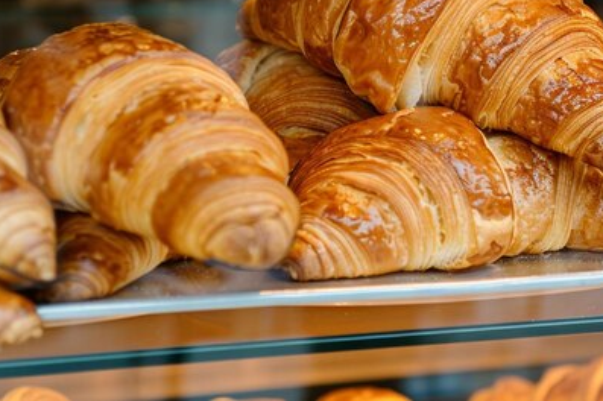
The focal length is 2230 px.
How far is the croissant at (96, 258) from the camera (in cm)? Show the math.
Edges: (37, 296), (172, 255)
True span ≈ 4.1 cm
Span in the image = √((172 - 37)² + (296 - 255)²) = 141 px
Depth = focal length × true span / span in the image = 2230 × 4.1 / 141 = 64.8 cm
